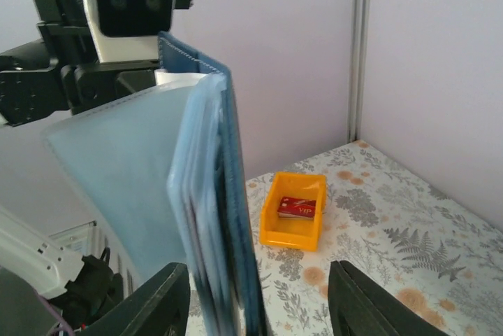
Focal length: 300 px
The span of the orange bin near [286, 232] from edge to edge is 12.6 centimetres.
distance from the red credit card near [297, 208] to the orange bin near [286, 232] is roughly 6.7 centimetres
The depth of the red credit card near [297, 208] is 71.2 centimetres.
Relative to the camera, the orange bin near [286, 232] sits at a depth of 67.8 centimetres.
